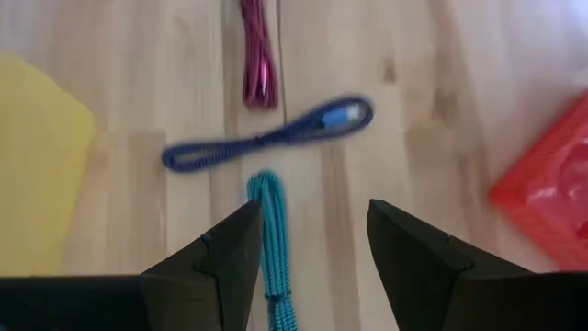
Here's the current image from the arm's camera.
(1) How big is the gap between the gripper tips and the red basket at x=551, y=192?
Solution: about 18 centimeters
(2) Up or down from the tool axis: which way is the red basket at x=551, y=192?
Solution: down
